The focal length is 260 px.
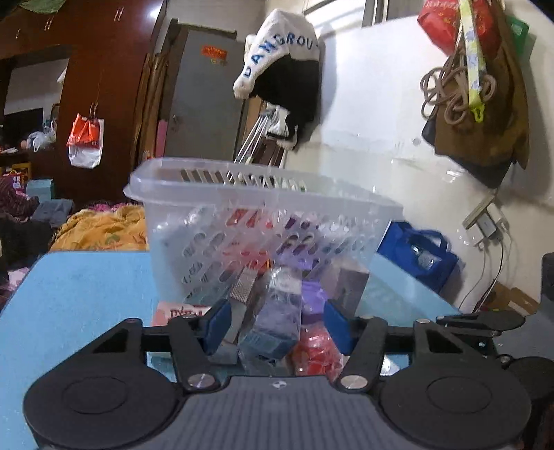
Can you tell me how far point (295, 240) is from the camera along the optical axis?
237 mm

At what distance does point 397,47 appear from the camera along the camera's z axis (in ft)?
2.46

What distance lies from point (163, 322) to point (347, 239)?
190 mm

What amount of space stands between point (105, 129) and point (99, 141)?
122mm

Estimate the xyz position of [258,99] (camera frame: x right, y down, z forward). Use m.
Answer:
(-0.188, -1.497, 2.342)

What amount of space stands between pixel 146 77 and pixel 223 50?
2.805 feet

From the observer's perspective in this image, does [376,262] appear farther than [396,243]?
No

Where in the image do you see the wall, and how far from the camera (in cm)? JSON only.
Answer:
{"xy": [398, 92], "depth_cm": 79.9}

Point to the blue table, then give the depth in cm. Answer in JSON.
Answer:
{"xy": [80, 291], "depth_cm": 22.0}

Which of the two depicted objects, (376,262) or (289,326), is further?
(376,262)

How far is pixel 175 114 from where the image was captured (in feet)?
7.26

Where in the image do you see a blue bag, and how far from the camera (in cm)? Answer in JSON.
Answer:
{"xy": [419, 253], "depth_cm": 68.9}

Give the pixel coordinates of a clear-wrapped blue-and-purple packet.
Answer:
[277, 312]

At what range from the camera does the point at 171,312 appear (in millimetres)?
192

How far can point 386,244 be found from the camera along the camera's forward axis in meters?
0.77

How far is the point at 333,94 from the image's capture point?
1159 mm

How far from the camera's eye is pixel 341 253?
26.9cm

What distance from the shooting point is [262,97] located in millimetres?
1150

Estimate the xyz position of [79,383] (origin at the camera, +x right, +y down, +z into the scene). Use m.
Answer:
(-0.050, 0.035, 0.044)

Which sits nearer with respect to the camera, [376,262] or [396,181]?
[376,262]

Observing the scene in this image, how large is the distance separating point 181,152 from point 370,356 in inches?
107.89

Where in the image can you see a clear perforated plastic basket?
[263, 194]
